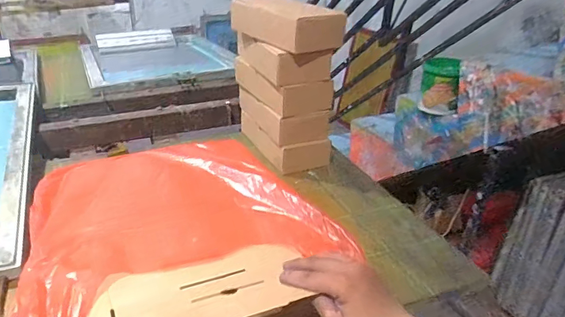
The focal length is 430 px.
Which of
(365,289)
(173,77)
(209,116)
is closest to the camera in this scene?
(365,289)

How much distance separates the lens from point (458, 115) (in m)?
1.614

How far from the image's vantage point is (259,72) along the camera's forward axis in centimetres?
86.7

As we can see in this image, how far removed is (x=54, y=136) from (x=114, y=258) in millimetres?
542

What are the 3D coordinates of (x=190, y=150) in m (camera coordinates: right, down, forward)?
(-0.173, -0.014, 0.788)

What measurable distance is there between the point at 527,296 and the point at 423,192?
0.574 meters

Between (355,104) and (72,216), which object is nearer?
(72,216)

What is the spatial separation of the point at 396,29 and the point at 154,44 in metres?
1.016

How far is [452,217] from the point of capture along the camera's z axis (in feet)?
6.260

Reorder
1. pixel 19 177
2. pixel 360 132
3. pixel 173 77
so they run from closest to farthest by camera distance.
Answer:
pixel 19 177, pixel 173 77, pixel 360 132

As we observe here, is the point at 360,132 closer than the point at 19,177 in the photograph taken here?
No

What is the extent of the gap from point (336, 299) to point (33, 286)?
0.329m

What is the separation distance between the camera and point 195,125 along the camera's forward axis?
1.062 m

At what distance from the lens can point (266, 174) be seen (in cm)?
70.5

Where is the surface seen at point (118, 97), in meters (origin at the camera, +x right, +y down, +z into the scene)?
(-0.447, -0.166, 1.140)

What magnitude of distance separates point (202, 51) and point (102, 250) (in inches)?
52.77

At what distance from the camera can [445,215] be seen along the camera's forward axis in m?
1.945

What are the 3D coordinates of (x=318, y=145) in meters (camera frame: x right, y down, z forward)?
(0.070, -0.024, 0.879)

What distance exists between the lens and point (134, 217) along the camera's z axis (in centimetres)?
60.7

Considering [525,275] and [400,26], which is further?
[400,26]

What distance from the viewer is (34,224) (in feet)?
1.919

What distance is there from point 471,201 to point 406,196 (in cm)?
36.9

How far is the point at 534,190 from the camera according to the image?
1465mm
